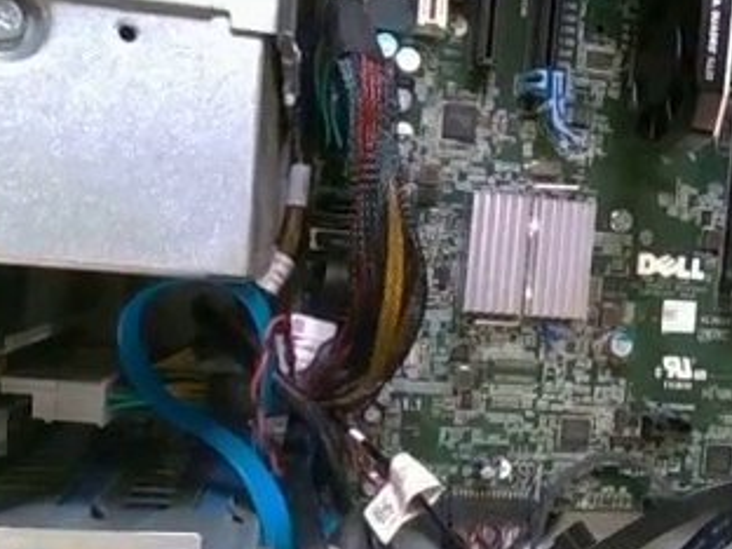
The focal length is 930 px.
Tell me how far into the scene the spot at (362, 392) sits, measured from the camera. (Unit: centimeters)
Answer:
about 26.2cm
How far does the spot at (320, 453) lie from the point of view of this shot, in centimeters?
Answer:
about 24.4cm
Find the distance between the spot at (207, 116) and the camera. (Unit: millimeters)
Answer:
about 170mm
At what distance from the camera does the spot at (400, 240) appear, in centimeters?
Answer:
about 24.3cm
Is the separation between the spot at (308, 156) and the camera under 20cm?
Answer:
no
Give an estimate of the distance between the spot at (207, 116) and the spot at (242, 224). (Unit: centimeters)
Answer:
about 1.9cm
